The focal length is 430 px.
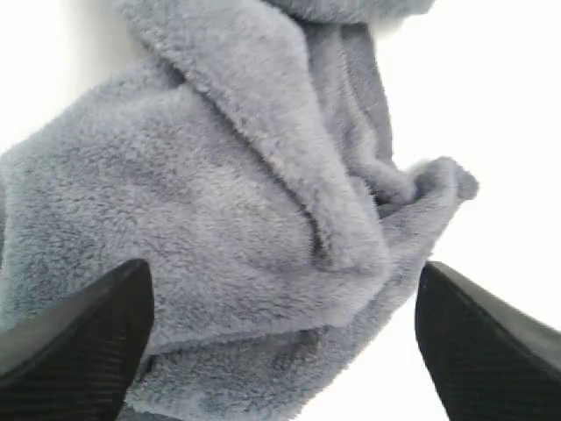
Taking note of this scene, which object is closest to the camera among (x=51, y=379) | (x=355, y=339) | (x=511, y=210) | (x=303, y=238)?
(x=51, y=379)

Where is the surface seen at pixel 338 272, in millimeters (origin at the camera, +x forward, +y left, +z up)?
(178, -24, -33)

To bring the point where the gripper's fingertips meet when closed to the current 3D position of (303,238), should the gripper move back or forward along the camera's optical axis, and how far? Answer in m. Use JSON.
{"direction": "forward", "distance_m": 0.049}

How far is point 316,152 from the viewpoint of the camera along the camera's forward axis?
154mm

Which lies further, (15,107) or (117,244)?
(15,107)

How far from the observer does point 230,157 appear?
162 millimetres

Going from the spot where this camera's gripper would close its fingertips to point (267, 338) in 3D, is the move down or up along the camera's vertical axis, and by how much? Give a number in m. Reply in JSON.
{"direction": "down", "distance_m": 0.032}

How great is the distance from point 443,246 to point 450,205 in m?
0.061

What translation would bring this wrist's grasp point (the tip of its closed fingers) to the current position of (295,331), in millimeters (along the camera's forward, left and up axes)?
(76, -6, -29)

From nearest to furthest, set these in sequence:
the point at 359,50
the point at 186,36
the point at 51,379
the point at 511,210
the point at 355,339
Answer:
the point at 51,379 < the point at 186,36 < the point at 355,339 < the point at 359,50 < the point at 511,210

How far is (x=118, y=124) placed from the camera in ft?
0.510

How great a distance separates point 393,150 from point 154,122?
14.0 cm

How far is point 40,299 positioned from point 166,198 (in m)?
0.062

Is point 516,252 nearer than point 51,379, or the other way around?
point 51,379

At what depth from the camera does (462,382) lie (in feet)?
0.314

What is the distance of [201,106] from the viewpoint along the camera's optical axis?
15.4 cm

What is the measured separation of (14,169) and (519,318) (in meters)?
0.165

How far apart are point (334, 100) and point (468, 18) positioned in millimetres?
104

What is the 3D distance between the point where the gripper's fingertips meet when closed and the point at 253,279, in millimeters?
46

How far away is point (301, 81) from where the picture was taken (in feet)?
0.508

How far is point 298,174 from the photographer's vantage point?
0.502ft

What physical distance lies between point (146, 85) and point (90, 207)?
0.160ft

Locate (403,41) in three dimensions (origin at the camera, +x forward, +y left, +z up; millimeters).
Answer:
(254, -72, 89)

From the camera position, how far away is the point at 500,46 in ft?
0.851

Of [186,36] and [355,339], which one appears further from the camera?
[355,339]

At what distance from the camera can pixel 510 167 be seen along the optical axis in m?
0.266

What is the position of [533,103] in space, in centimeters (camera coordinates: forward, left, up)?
(26.4, -15.4, 5.5)
